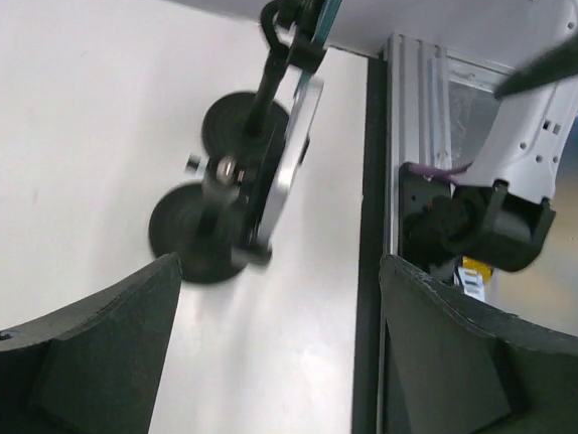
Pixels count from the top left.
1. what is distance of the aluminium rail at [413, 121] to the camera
Roughly 0.54 m.
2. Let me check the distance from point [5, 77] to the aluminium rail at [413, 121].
Roughly 0.49 m.
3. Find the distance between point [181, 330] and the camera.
Roughly 0.38 m.
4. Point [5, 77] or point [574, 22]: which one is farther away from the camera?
Point [5, 77].
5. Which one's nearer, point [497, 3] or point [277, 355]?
Point [277, 355].
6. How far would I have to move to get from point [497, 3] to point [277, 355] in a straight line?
Roughly 0.53 m.
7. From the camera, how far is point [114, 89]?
Roughly 0.44 m.
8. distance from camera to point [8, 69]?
Roughly 0.41 m.
